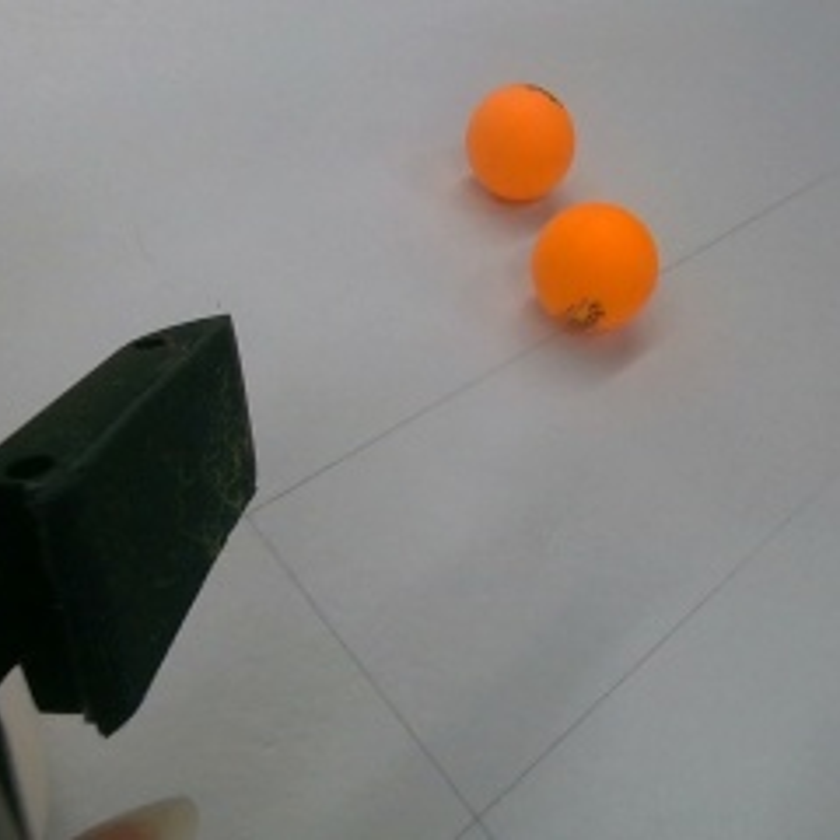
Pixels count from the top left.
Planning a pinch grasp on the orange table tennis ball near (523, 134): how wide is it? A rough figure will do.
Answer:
roughly 4cm
